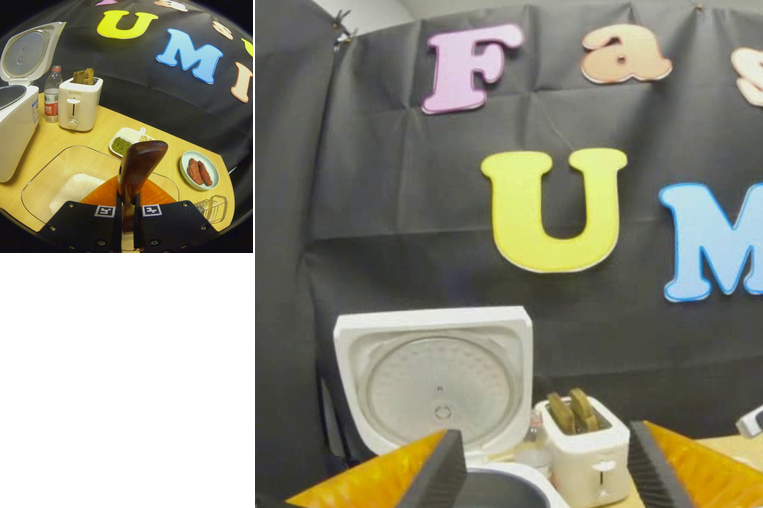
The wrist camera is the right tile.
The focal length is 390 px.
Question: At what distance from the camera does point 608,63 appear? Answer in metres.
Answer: 0.931

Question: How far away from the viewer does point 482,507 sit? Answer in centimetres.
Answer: 50.5

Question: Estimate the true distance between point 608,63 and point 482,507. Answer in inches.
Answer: 48.4

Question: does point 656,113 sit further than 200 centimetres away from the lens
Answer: no

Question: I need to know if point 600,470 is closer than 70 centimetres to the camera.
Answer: yes

